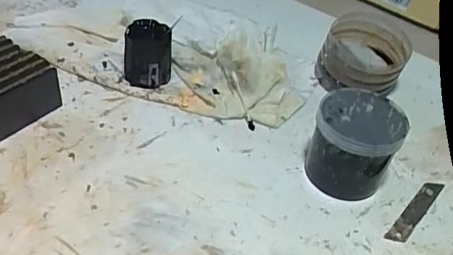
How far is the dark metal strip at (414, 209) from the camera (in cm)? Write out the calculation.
Edge pixels: (437, 183), (393, 240)
Actual size ≈ 7.1 cm
Size in the image = √((437 − 393)² + (240 − 183)²) = 72 px
Focal length ≈ 470 px
Depth = focal length × actual size ÷ size in the image = 470 × 7.1 ÷ 72 = 46.3 cm
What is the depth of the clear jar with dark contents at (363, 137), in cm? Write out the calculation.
Edge pixels: (375, 93), (328, 195)
Actual size ≈ 10.9 cm
Size in the image = √((375 − 328)² + (195 − 93)²) = 112 px
Depth = focal length × actual size ÷ size in the image = 470 × 10.9 ÷ 112 = 45.7 cm
